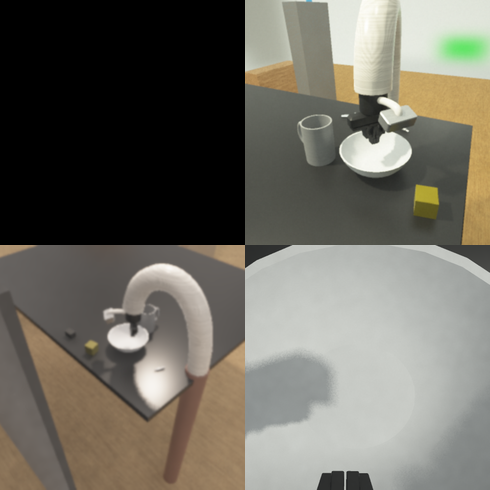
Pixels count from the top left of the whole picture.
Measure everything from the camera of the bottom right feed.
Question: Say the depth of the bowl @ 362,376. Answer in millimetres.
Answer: Roughly 151 millimetres.

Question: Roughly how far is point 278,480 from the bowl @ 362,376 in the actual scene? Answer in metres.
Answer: They're about 0.078 metres apart.

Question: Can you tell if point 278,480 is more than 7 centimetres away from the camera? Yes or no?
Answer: Yes

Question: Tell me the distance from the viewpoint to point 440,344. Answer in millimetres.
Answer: It's about 137 millimetres away.

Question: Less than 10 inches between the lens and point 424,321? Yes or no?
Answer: Yes

